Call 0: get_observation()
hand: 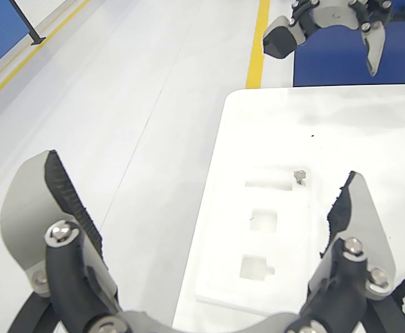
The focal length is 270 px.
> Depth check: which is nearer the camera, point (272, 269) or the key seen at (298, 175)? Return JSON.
{"result": "point (272, 269)"}
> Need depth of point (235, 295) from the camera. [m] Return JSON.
{"result_m": 0.439}
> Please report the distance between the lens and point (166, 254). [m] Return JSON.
{"result_m": 1.172}
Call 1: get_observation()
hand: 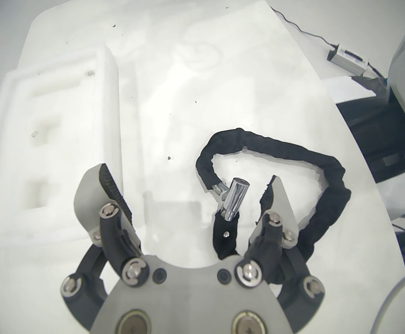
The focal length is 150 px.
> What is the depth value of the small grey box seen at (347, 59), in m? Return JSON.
{"result_m": 0.964}
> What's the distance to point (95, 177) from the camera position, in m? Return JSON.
{"result_m": 0.095}
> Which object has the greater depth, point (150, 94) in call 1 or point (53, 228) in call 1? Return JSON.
{"result": "point (150, 94) in call 1"}
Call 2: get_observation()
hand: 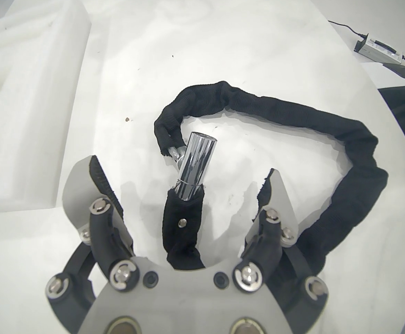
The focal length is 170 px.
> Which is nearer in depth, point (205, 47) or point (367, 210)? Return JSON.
{"result": "point (367, 210)"}
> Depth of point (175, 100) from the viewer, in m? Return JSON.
{"result_m": 0.162}
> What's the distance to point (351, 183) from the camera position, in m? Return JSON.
{"result_m": 0.138}
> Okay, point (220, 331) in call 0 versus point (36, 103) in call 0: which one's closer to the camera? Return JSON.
{"result": "point (220, 331) in call 0"}
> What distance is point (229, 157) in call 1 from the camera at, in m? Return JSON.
{"result_m": 0.220}
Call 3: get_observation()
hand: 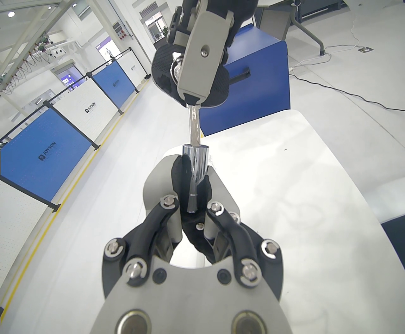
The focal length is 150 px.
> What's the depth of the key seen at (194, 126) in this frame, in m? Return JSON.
{"result_m": 0.111}
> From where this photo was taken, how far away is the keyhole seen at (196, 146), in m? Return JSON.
{"result_m": 0.112}
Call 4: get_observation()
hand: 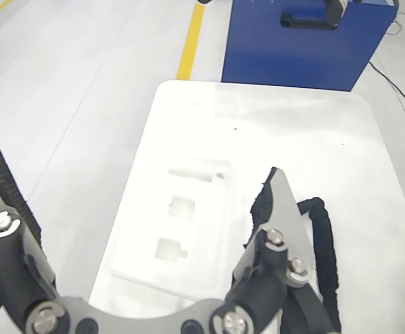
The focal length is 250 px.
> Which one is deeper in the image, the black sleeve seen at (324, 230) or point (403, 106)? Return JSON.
{"result": "point (403, 106)"}
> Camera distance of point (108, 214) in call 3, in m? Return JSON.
{"result_m": 1.613}
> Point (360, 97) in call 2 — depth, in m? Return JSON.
{"result_m": 0.182}
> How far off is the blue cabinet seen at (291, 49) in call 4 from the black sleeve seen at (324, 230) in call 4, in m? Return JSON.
{"result_m": 0.520}
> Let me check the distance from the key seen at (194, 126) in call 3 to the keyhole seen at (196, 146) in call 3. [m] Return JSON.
{"result_m": 0.015}
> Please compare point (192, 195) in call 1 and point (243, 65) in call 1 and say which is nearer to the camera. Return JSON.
{"result": "point (192, 195) in call 1"}
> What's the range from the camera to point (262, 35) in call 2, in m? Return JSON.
{"result_m": 0.216}
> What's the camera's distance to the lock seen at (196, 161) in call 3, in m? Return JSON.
{"result_m": 0.108}
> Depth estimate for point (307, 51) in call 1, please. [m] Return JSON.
{"result_m": 1.058}
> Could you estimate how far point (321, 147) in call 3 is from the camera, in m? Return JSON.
{"result_m": 0.409}
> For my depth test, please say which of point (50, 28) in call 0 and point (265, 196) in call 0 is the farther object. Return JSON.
{"result": "point (50, 28) in call 0"}
